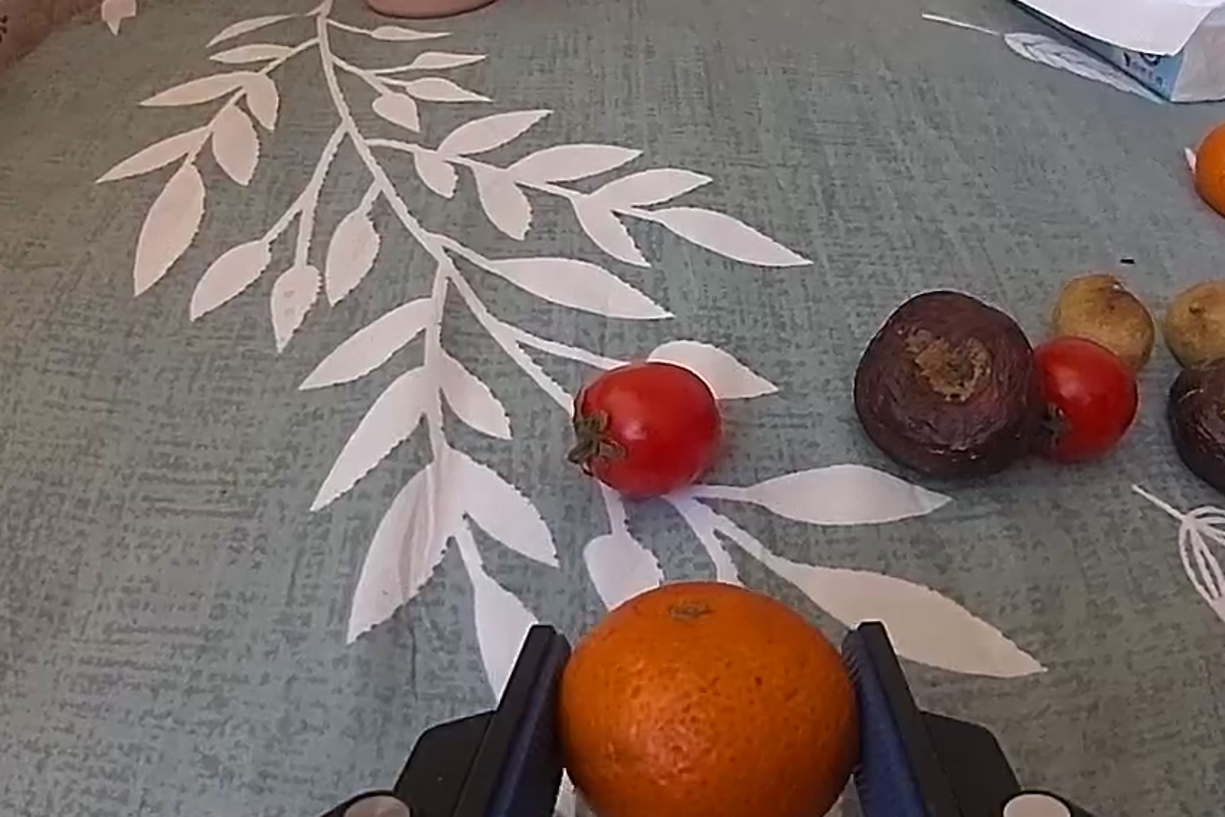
[request] Switching sharp focus from the tomato at pixel (x=646, y=424) to the oval orange fruit at pixel (x=711, y=716), should the focus distance move farther or nearer?
[reply] nearer
[request] Trimming the picture strip by strip from its top, does the oval orange fruit at pixel (x=711, y=716) survive longer than the tomato at pixel (x=646, y=424)?
[reply] yes
[request] If the photo were read like a map with north at the top, which of the oval orange fruit at pixel (x=711, y=716) or the tomato at pixel (x=646, y=424) would be further south?
[reply] the oval orange fruit
